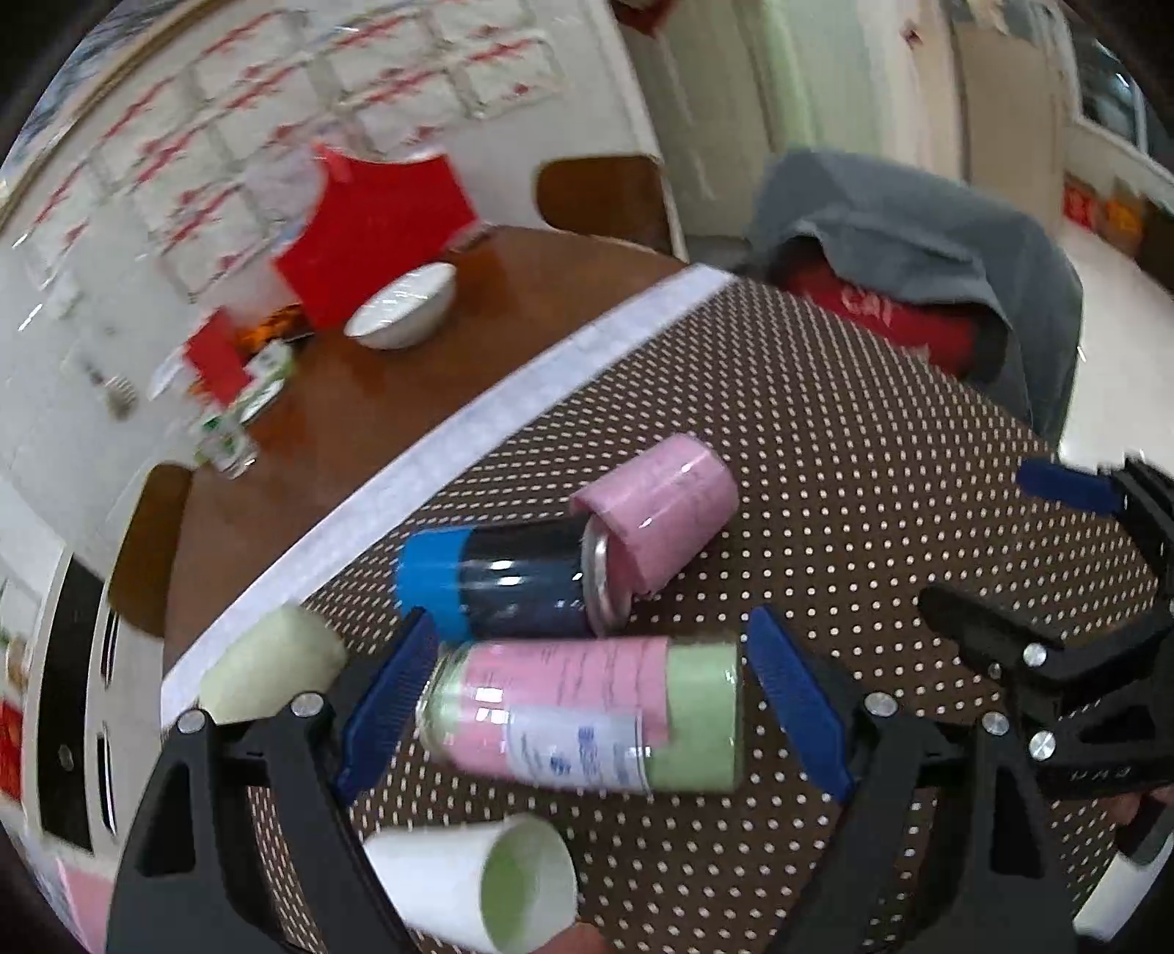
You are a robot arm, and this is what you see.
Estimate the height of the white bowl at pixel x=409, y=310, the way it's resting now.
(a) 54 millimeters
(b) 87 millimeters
(a) 54 millimeters
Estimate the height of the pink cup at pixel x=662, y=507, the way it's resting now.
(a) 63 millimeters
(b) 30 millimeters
(a) 63 millimeters
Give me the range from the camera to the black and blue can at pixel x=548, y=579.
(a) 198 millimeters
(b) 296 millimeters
(a) 198 millimeters
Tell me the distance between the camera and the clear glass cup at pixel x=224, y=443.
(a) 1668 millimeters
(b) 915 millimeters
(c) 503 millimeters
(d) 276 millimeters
(c) 503 millimeters
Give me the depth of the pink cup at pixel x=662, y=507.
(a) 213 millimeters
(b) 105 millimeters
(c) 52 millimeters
(a) 213 millimeters
